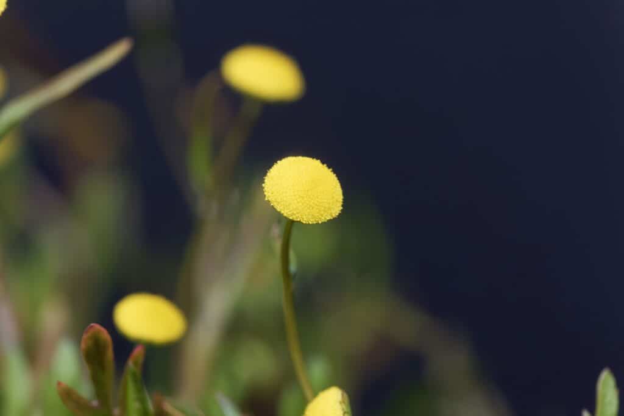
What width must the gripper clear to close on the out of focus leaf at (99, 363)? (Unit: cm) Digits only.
0.3
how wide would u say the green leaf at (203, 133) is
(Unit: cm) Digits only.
0.3
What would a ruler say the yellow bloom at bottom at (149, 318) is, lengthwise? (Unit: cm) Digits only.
1.0
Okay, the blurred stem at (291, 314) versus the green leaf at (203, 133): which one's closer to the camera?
blurred stem
